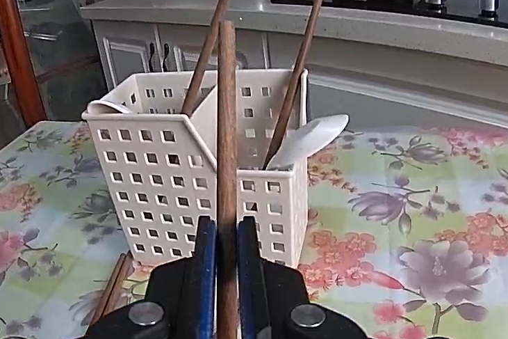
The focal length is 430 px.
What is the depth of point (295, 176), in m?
0.288
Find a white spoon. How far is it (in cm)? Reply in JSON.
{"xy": [301, 142], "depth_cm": 27.3}
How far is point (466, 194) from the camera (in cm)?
38.0
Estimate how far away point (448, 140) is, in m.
0.477
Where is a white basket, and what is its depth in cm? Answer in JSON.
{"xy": [154, 152], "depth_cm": 29.3}
